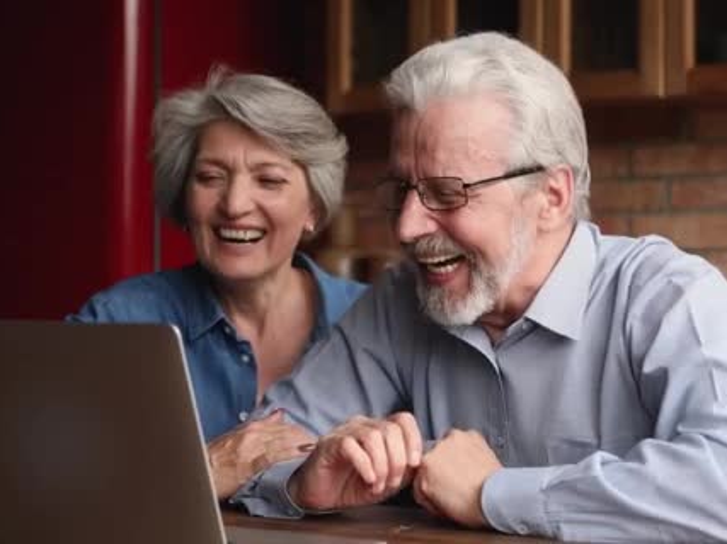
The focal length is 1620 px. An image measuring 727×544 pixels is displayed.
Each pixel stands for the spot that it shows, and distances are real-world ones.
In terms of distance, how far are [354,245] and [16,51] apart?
108 cm

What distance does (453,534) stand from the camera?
169 cm

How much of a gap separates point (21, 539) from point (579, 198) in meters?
0.86

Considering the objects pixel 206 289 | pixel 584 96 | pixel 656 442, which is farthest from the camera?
pixel 584 96

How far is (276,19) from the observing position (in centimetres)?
433

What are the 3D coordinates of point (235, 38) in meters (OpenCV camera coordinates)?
(-0.33, -0.60, 4.13)

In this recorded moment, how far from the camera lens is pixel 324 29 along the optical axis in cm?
448

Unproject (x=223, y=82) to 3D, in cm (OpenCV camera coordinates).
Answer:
(-23, -31, 263)

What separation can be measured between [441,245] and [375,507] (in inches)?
12.7

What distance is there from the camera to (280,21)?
4.35 meters

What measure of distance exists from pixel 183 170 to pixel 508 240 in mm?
838

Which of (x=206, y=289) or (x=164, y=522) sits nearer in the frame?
(x=164, y=522)

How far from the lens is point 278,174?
2.59m

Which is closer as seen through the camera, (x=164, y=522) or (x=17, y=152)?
(x=164, y=522)

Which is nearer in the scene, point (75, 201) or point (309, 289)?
point (309, 289)

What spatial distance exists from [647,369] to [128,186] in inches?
83.5

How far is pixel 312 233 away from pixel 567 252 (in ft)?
2.71

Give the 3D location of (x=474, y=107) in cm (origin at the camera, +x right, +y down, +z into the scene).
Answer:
(13, -20, 193)

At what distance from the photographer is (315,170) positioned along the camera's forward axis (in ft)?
8.64

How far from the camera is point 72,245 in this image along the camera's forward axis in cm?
378

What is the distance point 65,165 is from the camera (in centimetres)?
379

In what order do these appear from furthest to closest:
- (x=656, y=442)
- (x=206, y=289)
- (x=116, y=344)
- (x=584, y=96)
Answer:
(x=584, y=96) > (x=206, y=289) > (x=656, y=442) > (x=116, y=344)

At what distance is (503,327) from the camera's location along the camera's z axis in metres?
2.05
